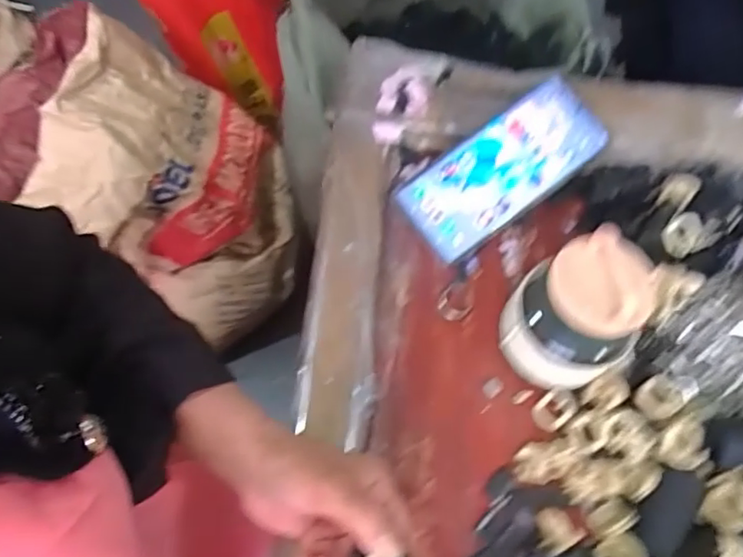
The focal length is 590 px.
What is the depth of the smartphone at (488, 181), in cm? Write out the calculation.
Edges: (418, 231), (586, 107)
Real span across the line of sight ≈ 16.4 cm
Span in pixels = √((586 − 418)² + (231 − 107)²) = 209 px
Distance = focal length × real span ÷ span in pixels = 590 × 16.4 ÷ 209 = 46.3 cm
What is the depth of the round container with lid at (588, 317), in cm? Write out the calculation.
Edges: (508, 362), (651, 259)
Real span across the line of sight ≈ 11.0 cm
Span in pixels = √((651 − 508)² + (362 − 259)²) = 176 px
Distance = focal length × real span ÷ span in pixels = 590 × 11.0 ÷ 176 = 36.9 cm
